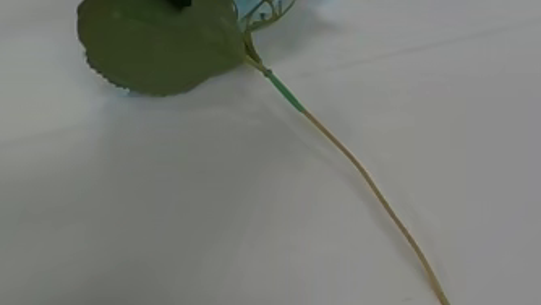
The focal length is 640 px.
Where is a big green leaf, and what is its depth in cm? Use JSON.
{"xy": [123, 30], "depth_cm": 36.4}
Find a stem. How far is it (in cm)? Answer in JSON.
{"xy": [253, 59], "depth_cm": 41.3}
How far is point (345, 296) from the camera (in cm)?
35.5
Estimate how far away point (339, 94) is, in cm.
40.4
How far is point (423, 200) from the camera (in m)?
0.373
